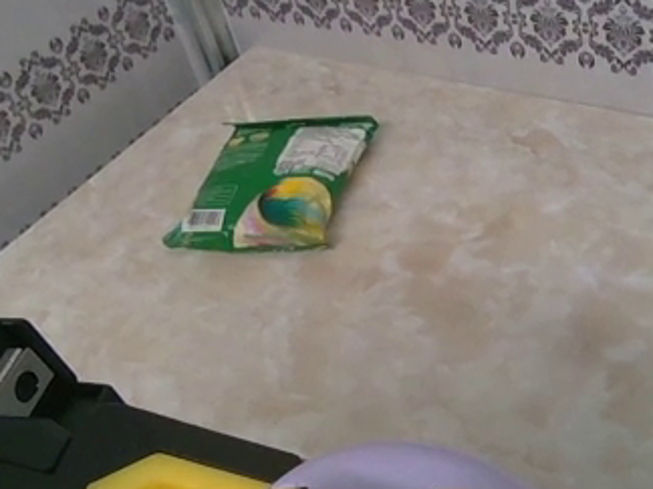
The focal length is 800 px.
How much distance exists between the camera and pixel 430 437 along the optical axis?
17.55 inches

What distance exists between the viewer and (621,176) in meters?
0.561

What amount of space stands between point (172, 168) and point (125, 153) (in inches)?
2.61

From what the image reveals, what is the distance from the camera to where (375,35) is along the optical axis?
0.732 meters

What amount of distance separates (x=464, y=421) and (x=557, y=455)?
0.056 metres

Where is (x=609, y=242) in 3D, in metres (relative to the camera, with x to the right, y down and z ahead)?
(0.188, -0.001, 0.516)

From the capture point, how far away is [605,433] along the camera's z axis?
418 millimetres

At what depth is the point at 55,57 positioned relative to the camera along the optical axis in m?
0.751

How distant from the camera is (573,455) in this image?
1.358ft

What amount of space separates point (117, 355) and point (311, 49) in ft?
1.264

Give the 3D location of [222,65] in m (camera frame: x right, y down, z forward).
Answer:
(-0.114, -0.198, 0.883)

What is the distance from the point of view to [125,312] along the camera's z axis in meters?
0.593

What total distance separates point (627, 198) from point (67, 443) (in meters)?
0.487

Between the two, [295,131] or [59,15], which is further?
[59,15]

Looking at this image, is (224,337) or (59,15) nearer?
(224,337)

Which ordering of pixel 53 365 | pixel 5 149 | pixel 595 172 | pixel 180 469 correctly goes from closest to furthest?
pixel 180 469
pixel 53 365
pixel 595 172
pixel 5 149

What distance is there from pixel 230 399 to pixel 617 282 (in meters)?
0.255

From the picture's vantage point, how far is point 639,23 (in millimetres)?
556

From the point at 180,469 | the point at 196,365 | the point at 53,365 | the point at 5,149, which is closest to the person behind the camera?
the point at 180,469

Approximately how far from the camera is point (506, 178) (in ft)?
1.943

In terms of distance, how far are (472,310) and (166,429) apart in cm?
39.4

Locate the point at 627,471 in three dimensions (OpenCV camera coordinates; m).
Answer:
(0.155, 0.117, 0.399)

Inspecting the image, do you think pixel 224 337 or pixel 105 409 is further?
pixel 224 337
